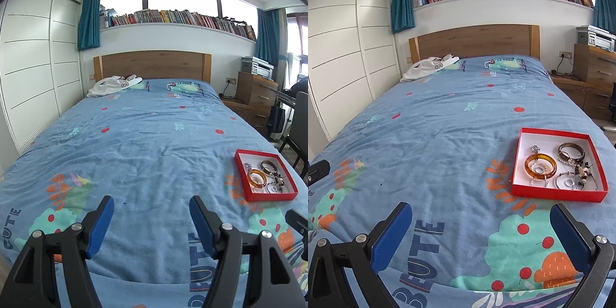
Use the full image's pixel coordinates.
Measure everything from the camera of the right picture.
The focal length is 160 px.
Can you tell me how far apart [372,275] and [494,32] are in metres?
2.011

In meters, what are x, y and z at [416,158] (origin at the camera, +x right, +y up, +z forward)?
(-0.130, -0.013, 0.448)

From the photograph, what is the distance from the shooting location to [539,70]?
1197 millimetres

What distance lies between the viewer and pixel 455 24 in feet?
4.866

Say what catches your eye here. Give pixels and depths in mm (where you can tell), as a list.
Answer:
- wooden headboard (474, 40): 1532 mm
- dark brown bangle (571, 152)
- amber bangle (541, 165)
- beaded string (582, 173)
- shallow red box (558, 194): 262 mm
- white garment (427, 68): 1456 mm

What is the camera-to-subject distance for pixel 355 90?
4.172 feet

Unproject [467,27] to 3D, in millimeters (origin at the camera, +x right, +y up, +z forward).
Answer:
(9, 1452, 1456)

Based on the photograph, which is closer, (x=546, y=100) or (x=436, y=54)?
(x=546, y=100)

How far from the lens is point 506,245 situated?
228mm

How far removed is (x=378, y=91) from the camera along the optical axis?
1.638 meters

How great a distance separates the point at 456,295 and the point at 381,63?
2164 mm

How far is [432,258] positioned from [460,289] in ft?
0.243

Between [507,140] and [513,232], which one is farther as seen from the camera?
[507,140]

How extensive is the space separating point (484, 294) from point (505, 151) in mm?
327

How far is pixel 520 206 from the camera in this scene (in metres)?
0.286

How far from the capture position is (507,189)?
320mm

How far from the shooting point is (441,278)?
0.699 feet

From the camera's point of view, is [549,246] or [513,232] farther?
[513,232]
